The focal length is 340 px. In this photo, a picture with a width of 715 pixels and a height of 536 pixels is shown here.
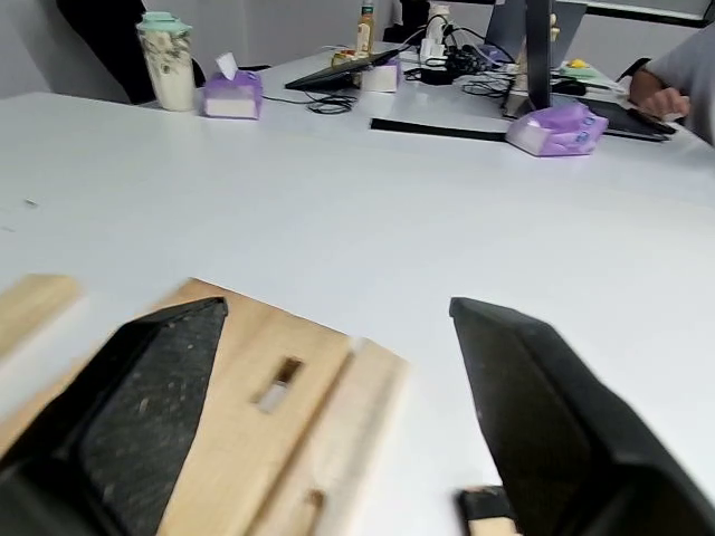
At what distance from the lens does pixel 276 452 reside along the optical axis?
149 mm

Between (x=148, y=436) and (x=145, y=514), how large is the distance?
1.4cm

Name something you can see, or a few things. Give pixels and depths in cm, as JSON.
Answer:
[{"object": "tissue", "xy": [226, 66], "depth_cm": 59.3}]

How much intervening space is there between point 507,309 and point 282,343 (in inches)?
5.40

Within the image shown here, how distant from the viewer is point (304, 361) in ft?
0.609

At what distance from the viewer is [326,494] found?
0.477ft

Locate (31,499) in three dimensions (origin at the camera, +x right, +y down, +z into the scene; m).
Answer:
(-0.044, 0.030, 0.045)

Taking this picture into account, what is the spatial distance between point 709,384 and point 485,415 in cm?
25.8

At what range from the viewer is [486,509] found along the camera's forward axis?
15.4 cm

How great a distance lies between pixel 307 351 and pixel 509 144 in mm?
559

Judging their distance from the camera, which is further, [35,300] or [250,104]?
[250,104]

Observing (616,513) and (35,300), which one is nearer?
(616,513)

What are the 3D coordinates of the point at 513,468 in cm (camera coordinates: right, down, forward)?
(3.2, 3.7, 6.9)

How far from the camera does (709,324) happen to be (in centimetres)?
27.2

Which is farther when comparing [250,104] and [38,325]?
[250,104]

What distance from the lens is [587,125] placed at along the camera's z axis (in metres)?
0.535

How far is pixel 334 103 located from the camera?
0.695 meters

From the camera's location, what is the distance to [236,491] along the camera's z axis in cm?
13.4
